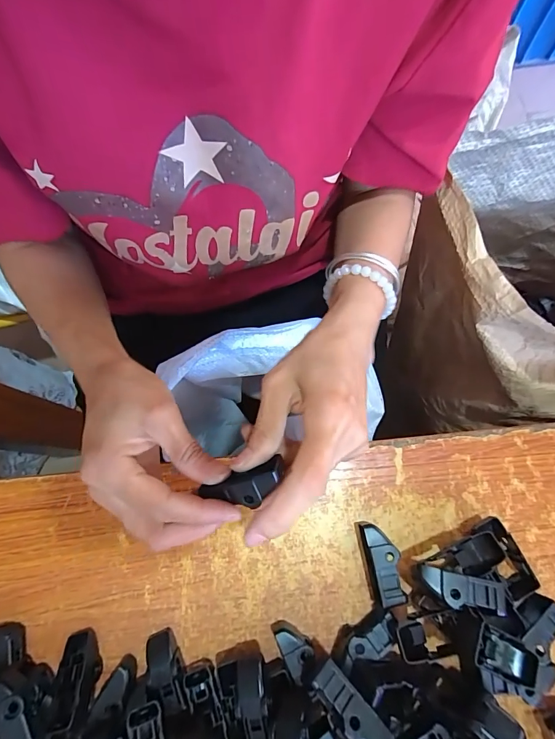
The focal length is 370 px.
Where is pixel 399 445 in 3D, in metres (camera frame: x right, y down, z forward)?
(0.093, 0.058, 0.286)

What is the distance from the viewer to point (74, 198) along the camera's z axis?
0.237 meters

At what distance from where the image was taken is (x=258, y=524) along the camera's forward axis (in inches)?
6.88

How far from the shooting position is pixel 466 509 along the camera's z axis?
27.3 centimetres

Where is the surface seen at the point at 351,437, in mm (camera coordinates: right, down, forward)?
(39, 35, 195)

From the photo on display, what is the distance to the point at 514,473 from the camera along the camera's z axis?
0.915ft

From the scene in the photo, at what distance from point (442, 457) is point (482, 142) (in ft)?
0.962

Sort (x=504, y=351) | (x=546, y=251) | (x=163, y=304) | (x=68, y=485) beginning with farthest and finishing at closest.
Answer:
1. (x=546, y=251)
2. (x=163, y=304)
3. (x=504, y=351)
4. (x=68, y=485)

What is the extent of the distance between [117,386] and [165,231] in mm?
121

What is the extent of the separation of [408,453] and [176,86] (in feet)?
0.903

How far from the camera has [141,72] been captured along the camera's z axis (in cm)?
18.9

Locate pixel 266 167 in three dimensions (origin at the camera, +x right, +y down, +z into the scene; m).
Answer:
(-0.007, -0.124, 0.230)

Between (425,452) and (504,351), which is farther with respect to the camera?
(504,351)

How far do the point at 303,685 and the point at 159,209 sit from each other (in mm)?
315

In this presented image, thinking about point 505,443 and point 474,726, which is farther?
point 505,443

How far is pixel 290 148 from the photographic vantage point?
0.737 feet

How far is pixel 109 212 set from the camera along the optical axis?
24.5cm

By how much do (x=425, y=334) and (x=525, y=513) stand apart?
250 mm

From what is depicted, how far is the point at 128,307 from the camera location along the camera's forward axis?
36.4 centimetres

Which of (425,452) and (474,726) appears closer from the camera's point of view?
(474,726)

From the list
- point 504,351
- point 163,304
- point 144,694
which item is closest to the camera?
point 144,694

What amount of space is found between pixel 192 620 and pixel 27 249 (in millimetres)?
310

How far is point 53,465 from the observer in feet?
2.817
